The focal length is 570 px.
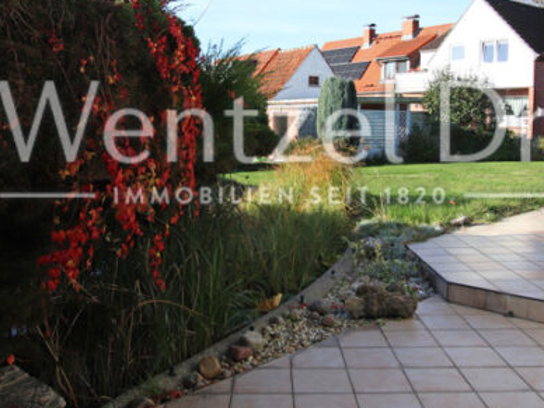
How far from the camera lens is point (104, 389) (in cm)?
294

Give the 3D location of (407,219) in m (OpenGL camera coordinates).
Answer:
(1.67, -0.16, -7.01)

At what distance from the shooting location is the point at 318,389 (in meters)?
3.13

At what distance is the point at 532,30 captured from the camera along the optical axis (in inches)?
903

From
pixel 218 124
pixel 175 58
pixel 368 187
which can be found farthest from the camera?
pixel 368 187

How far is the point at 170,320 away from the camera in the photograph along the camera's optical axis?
3312mm

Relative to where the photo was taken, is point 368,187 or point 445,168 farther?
point 445,168

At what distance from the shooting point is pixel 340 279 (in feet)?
16.3

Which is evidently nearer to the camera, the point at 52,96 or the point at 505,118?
the point at 52,96

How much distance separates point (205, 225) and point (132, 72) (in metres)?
1.59

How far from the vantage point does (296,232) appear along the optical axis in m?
5.04

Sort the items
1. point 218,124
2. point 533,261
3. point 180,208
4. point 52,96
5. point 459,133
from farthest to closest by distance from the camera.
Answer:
point 459,133
point 533,261
point 218,124
point 180,208
point 52,96

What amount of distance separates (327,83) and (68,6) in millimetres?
15288

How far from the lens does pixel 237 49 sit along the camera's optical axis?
4.79 m

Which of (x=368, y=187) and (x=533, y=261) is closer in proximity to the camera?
(x=533, y=261)

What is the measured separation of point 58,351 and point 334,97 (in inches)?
588

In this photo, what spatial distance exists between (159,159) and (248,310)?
1.49m

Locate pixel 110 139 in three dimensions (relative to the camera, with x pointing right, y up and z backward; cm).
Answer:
(-72, 30, -252)

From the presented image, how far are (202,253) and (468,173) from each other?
1109 centimetres

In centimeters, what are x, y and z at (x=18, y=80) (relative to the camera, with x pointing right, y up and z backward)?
(-99, 49, -221)

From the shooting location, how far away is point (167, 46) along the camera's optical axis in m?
3.12

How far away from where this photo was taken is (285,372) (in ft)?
10.9

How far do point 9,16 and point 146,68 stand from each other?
2.55 feet
